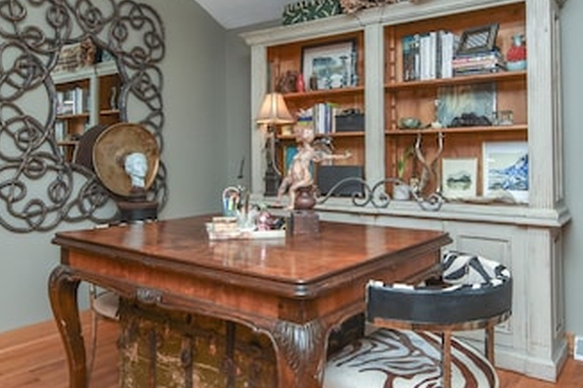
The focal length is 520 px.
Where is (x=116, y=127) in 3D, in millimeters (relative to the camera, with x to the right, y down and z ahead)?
(-1233, -479, 3551)

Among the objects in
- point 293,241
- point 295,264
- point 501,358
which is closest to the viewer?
point 295,264

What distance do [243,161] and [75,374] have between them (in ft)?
7.39

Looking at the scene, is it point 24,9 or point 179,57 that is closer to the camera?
point 24,9

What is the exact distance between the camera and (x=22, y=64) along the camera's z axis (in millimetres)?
3054

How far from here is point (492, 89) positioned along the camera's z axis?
10.4ft

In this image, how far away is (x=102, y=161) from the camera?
3450 millimetres

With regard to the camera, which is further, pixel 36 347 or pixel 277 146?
pixel 277 146

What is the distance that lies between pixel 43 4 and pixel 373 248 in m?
2.66

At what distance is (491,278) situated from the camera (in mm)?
1843

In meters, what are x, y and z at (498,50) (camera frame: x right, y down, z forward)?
(1.23, -0.86, 3.05)

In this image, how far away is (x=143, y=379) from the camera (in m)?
2.17

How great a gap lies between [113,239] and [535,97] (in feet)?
7.46

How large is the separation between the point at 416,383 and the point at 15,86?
2776mm

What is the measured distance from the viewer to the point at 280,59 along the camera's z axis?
4090mm

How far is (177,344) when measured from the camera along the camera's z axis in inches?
79.5

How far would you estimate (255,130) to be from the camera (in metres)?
3.90

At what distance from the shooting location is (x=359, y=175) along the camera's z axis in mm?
3605

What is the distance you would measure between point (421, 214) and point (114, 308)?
1791 mm

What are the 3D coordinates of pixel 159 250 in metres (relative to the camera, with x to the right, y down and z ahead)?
(-0.45, 0.18, 1.76)

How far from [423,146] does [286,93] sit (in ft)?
3.58

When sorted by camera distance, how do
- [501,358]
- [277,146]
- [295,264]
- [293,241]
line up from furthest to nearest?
[277,146], [501,358], [293,241], [295,264]

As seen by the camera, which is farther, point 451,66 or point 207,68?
point 207,68
